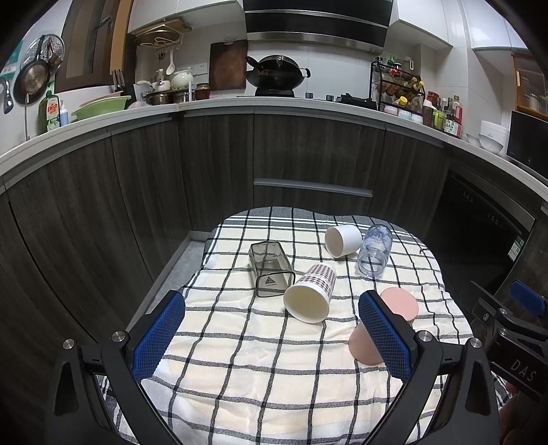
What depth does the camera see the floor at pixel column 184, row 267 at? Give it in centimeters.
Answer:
Approx. 105 cm.
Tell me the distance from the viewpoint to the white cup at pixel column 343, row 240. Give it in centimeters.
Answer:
Approx. 41 cm.
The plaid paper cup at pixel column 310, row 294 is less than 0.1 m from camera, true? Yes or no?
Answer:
No.
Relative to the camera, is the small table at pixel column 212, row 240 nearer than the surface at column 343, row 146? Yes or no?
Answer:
Yes.
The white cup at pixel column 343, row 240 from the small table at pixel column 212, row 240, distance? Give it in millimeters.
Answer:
Approx. 294 mm.
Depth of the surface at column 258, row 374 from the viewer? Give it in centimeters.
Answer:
Approx. 24 cm.
